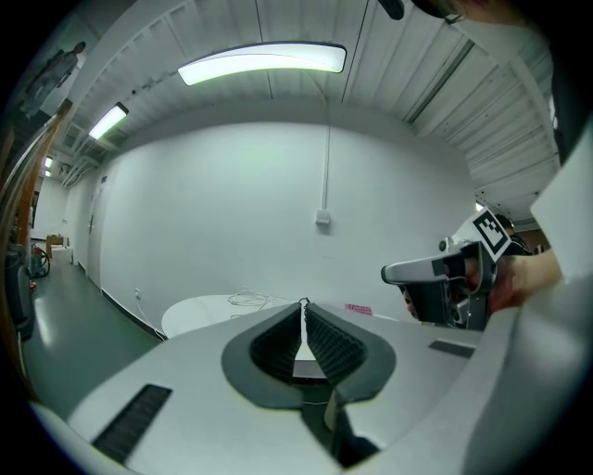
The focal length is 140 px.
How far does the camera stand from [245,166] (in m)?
0.99

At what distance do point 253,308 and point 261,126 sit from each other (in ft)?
4.57

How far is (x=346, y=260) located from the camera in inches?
36.65

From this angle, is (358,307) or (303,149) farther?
(303,149)

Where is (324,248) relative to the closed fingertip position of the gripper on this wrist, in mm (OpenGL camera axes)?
(174, -33, -827)

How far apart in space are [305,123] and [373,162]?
2.222 feet

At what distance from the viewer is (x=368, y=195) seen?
97.5cm

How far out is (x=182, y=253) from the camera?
91.8 cm

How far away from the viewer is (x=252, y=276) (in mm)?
914

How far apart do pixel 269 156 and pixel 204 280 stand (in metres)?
1.07

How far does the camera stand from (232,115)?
1.04 metres

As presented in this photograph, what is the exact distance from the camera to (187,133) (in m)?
1.02

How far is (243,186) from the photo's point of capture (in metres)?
0.97

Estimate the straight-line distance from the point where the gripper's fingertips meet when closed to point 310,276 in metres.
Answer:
0.84

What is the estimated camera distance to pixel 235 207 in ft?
3.14

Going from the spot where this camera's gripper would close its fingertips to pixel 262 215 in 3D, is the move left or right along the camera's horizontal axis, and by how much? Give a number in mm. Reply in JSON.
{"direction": "left", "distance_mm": 255}

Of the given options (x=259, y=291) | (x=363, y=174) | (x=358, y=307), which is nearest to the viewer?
(x=358, y=307)

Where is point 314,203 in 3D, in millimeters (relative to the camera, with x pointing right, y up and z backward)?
(116, 224, -963)

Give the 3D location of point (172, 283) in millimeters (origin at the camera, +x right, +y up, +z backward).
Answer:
(-1037, -398, -893)

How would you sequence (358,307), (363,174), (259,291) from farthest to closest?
(363,174), (259,291), (358,307)

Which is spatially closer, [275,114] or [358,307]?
[358,307]

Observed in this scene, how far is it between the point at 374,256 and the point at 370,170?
683 mm

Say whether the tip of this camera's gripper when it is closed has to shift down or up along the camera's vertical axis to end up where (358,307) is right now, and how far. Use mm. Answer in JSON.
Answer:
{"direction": "down", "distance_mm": 394}

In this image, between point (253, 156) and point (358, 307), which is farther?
point (253, 156)

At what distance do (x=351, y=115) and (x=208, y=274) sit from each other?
6.124ft

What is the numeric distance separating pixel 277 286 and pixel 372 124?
1.65 meters

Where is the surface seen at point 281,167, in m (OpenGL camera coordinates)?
(-0.127, 0.513, -0.986)
